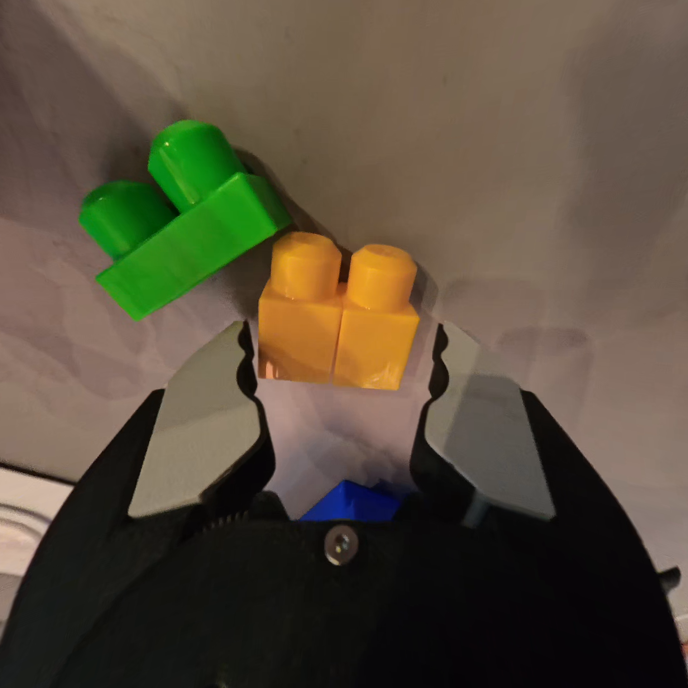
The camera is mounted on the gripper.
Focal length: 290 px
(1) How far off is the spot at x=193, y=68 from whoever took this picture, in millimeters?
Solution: The camera is 94mm from the spot at x=193, y=68.
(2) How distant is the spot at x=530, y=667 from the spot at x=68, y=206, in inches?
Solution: Roughly 7.1in in a straight line.
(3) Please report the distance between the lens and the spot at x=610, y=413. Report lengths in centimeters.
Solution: Somewhere near 20.1cm.
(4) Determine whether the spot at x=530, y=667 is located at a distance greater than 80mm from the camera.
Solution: No
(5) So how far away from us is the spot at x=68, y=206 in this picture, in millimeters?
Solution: Somewhere near 113mm.
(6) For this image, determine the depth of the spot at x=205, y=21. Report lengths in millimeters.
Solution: It's 88mm away.
